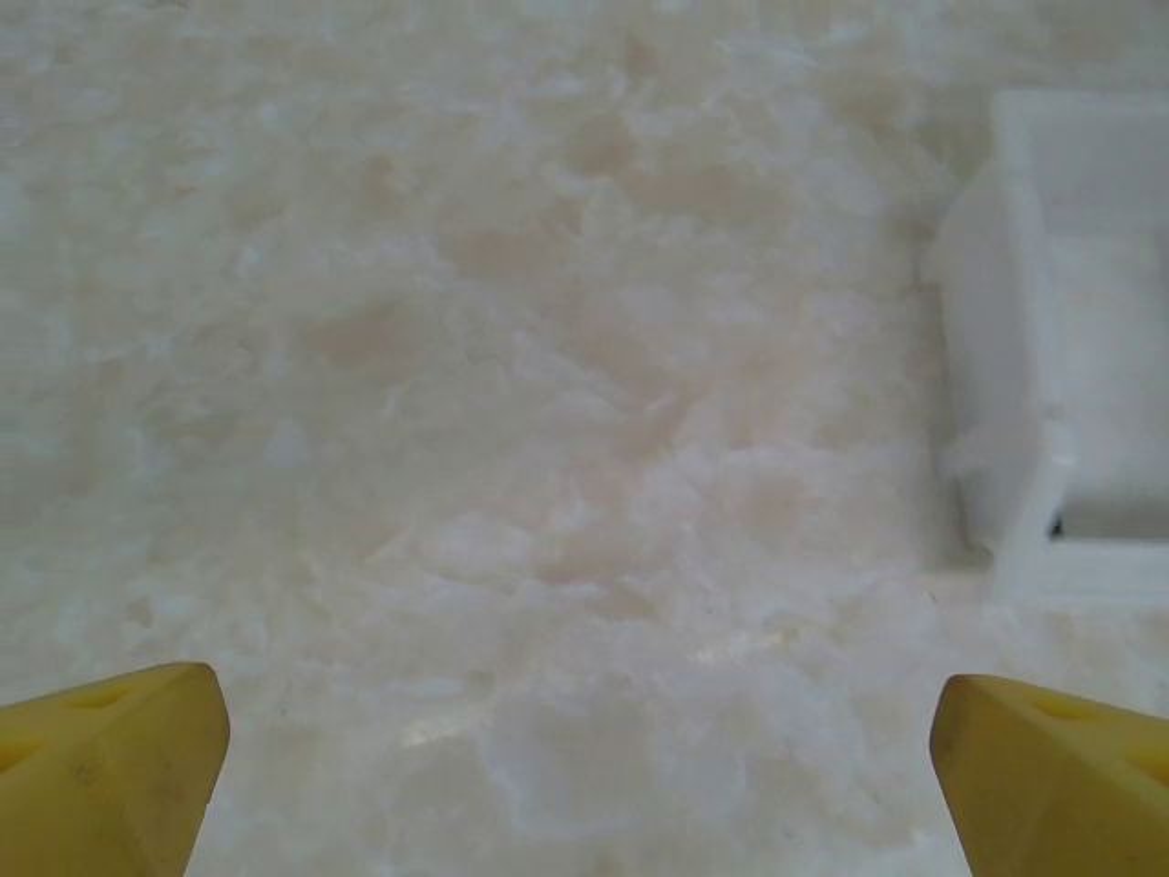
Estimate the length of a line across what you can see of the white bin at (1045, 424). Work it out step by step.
True size ≈ 18.3 cm
Opposite edges: (1045, 92), (1045, 598)
Size in pixels = 598 − 92 = 506 px
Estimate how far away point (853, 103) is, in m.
0.354
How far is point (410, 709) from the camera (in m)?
0.284
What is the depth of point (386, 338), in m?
0.330
